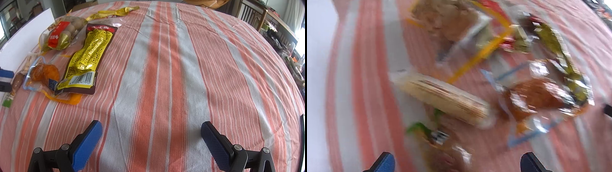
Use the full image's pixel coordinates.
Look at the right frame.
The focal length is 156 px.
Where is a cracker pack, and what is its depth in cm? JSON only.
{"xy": [444, 99], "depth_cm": 13.4}
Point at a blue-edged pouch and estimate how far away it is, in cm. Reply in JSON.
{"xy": [533, 97], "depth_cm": 15.0}
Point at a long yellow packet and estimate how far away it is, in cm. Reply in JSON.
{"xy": [560, 54], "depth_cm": 19.0}
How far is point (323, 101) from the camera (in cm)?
13.9
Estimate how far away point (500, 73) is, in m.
0.18
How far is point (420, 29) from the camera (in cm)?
20.2
